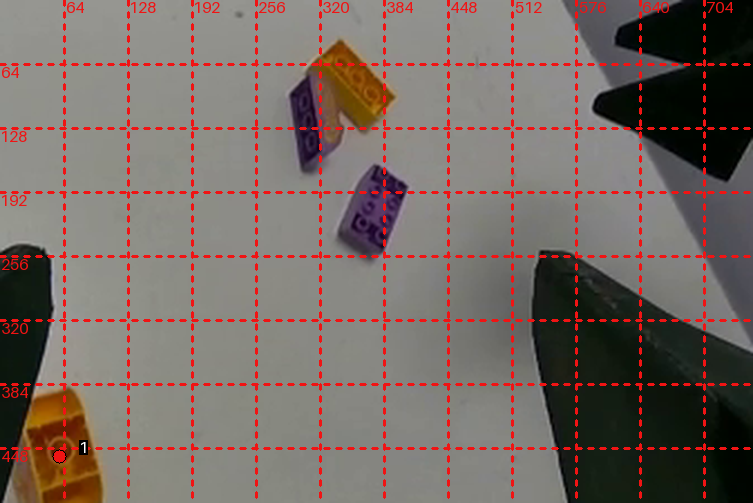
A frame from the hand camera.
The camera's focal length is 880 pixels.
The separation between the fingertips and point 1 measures 13.2 inches.
